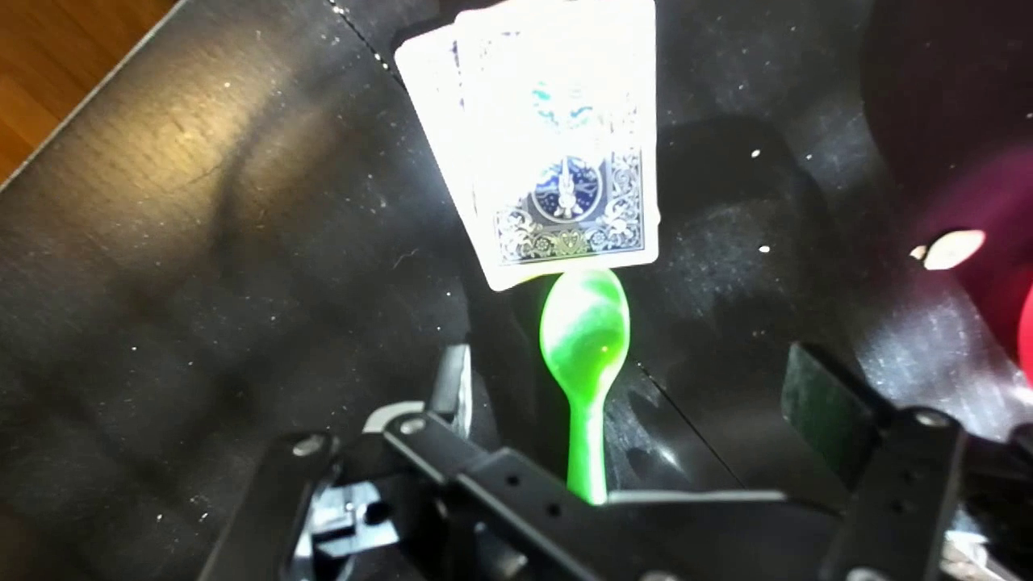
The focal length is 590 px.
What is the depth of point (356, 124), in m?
0.197
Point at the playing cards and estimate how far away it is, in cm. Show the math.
Pixel: (557, 153)
Edge pixels: (435, 158), (655, 117)
Size in pixels = √((655 - 435)² + (158 - 117)²) = 224 px
True size ≈ 7.6 cm
Depth = focal length × true size / size in pixels = 590 × 7.6 / 224 = 20.0 cm
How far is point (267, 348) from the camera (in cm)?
22.1
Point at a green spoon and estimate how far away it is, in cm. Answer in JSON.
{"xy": [587, 371], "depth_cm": 21.1}
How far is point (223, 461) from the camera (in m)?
0.236
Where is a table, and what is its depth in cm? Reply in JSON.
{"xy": [202, 307], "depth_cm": 21.5}
